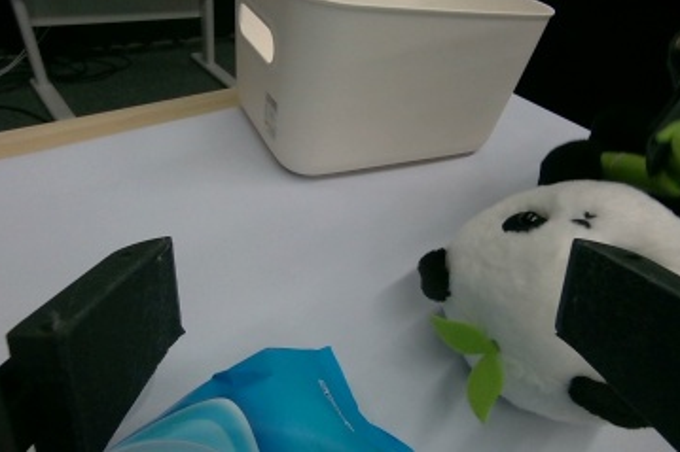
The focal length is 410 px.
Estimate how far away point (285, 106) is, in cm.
32.5
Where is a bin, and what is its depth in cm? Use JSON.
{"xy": [385, 84], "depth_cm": 32.3}
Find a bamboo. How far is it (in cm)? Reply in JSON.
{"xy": [677, 148], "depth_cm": 22.0}
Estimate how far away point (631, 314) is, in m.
0.076
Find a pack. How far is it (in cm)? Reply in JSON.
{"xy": [290, 403], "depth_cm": 14.2}
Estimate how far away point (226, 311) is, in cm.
25.3
